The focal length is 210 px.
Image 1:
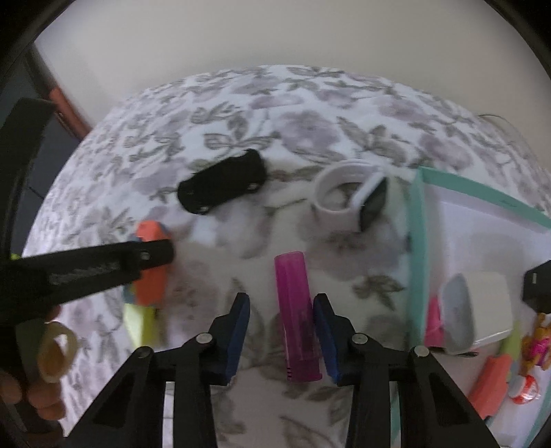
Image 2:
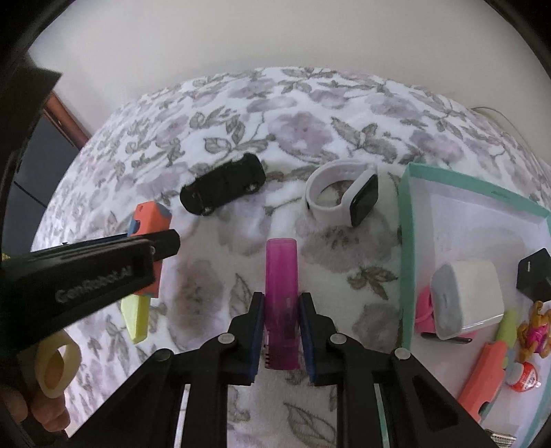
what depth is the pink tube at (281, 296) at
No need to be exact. Roughly 12 cm from the viewpoint.
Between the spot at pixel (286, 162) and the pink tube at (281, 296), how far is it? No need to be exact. That's roughly 13 cm.
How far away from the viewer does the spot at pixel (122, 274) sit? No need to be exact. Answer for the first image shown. Maybe 7 cm.
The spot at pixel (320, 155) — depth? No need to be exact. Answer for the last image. Close to 18 cm.
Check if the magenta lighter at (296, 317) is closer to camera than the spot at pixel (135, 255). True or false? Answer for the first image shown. False.
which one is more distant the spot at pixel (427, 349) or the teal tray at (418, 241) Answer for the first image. The teal tray at (418, 241) is more distant.
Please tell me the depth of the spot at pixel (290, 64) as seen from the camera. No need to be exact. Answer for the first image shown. Depth: 28 cm.
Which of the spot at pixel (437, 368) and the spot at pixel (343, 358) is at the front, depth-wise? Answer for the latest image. The spot at pixel (343, 358).
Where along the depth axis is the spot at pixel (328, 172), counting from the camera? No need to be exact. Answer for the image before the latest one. The camera is 15 cm from the spot at pixel (328, 172).
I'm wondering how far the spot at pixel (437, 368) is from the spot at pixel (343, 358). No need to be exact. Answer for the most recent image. They're about 10 cm apart.
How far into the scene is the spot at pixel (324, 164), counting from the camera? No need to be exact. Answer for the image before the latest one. Estimated at 17 cm.
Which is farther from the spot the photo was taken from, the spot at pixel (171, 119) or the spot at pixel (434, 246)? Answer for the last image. The farther one is the spot at pixel (171, 119).
